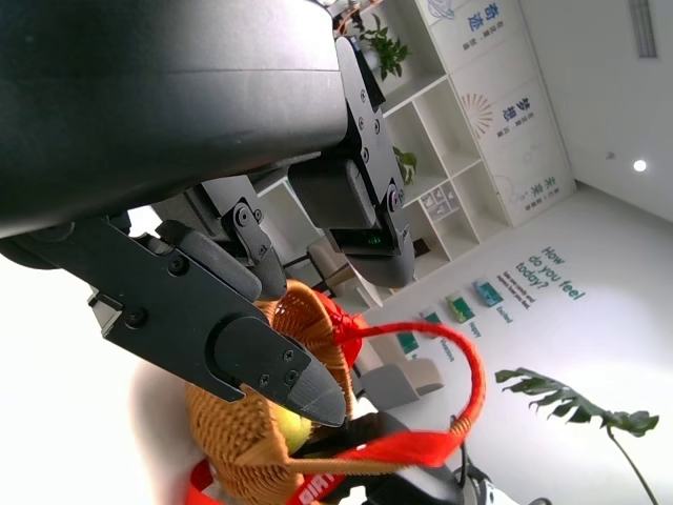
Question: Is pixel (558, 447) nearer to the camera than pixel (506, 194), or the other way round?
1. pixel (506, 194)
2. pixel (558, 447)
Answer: 2

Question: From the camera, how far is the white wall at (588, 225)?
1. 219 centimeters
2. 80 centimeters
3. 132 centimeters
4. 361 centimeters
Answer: 4

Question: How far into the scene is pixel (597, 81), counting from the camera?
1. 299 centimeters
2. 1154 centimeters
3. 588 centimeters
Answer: 1

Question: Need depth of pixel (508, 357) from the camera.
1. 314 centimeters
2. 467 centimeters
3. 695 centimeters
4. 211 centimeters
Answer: 1

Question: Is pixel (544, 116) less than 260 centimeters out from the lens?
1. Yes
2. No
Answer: 2

